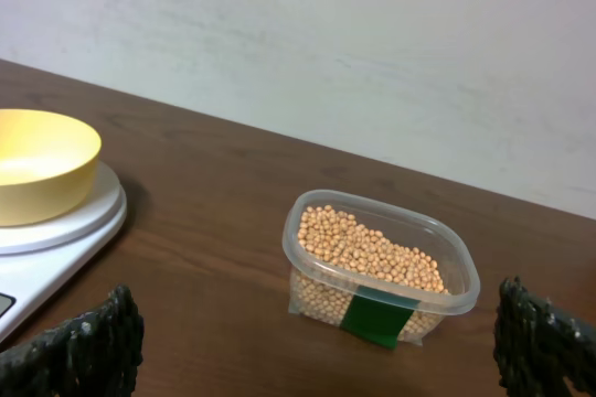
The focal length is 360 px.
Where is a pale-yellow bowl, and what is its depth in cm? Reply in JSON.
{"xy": [30, 148], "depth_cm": 31.0}
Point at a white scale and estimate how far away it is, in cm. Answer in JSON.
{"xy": [22, 259], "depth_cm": 25.8}
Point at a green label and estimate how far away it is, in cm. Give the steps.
Location: (375, 319)
Opposite edges: (351, 301), (403, 325)
Size in pixels = √((403 - 351)² + (325 - 301)²) = 57 px
Physical size ≈ 4.5 cm
Distance = focal length × physical size / size in pixels = 360 × 4.5 / 57 = 28.4 cm
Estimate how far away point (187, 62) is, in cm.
57.0
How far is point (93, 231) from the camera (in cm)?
29.4
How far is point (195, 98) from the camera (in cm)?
60.0
